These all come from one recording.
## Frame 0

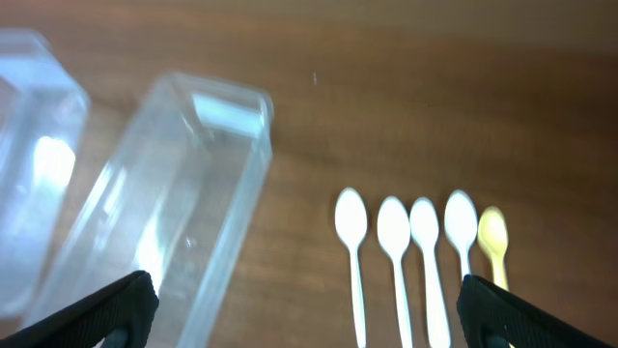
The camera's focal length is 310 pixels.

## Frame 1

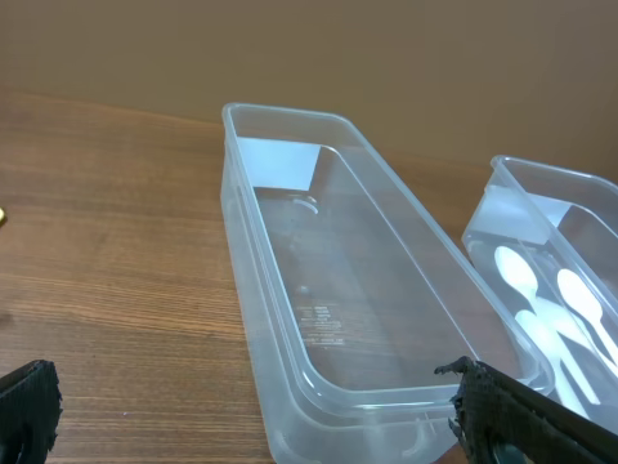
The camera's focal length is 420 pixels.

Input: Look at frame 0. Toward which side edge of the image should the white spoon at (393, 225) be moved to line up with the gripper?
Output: Left
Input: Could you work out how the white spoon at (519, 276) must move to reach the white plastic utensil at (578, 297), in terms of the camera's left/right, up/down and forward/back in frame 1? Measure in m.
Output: Right by 0.045 metres, down by 0.018 metres and back by 0.019 metres
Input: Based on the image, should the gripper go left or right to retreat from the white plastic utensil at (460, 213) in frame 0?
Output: Left
